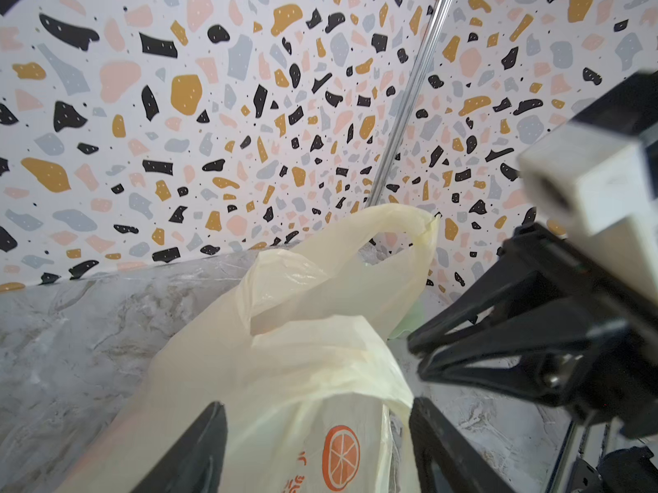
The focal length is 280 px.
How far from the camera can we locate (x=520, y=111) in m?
0.699

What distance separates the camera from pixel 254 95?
574mm

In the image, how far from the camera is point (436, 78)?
2.652ft

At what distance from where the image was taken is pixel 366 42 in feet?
2.235

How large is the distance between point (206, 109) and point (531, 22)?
737 millimetres

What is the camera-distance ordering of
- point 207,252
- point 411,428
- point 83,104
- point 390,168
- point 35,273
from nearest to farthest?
1. point 411,428
2. point 83,104
3. point 35,273
4. point 207,252
5. point 390,168

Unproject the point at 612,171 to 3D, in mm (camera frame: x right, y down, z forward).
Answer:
(93, -23, 96)

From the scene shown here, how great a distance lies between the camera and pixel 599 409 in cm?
14.5

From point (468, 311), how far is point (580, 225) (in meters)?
0.071

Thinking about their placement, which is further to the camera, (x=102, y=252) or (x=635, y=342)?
(x=102, y=252)

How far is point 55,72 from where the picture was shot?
378 millimetres

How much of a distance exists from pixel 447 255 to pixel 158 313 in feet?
2.533

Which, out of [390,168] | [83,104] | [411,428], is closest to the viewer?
[411,428]

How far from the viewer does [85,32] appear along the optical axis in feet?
1.246

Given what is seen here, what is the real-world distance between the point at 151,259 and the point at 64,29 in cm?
38.1

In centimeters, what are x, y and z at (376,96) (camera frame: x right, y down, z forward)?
(13.1, -38.7, 78.8)

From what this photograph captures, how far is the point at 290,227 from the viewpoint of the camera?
2.706 feet

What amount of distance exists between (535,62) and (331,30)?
471 millimetres

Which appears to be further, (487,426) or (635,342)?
(487,426)

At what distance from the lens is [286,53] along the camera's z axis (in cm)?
57.4

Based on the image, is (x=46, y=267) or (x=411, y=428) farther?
(x=46, y=267)

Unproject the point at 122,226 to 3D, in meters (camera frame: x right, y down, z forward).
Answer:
(-0.405, -0.037, 0.528)

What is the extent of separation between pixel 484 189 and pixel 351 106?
0.414m
